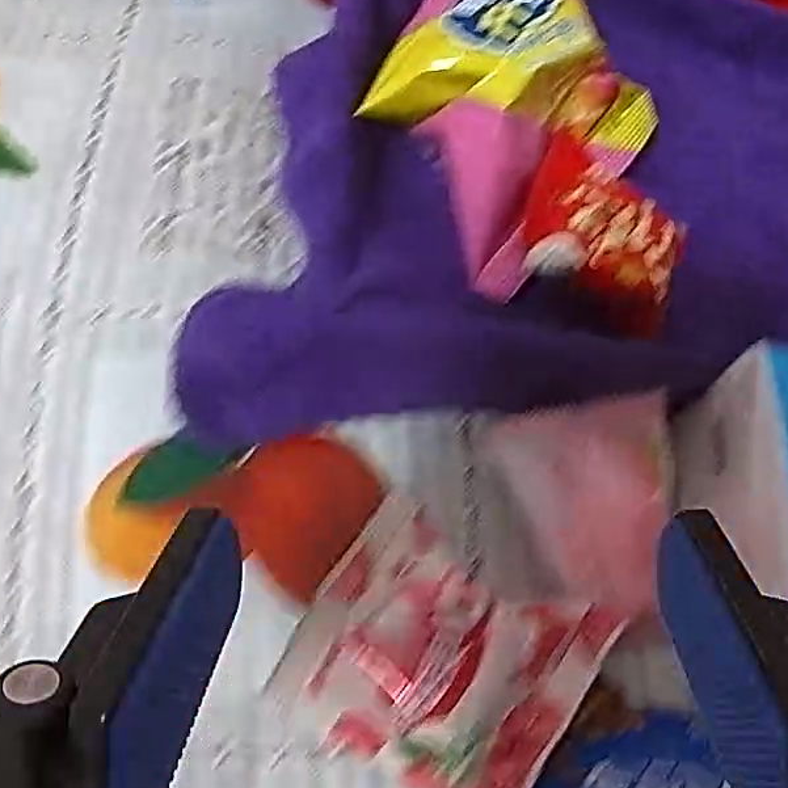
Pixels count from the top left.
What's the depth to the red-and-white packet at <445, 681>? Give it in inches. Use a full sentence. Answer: The camera sees the red-and-white packet at <445, 681> at a depth of 7.0 inches.
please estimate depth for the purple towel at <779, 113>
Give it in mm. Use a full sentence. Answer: The purple towel at <779, 113> appears at a camera distance of 359 millimeters.
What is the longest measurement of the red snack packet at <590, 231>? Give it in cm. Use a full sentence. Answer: Measured along its longest side, the red snack packet at <590, 231> is about 5.3 centimeters.
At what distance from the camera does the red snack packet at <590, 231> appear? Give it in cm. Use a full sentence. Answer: The camera is separated from the red snack packet at <590, 231> by 23.8 centimeters.
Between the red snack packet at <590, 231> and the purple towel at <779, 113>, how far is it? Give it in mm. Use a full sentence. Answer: As the crow flies, the purple towel at <779, 113> to the red snack packet at <590, 231> is 185 millimeters.
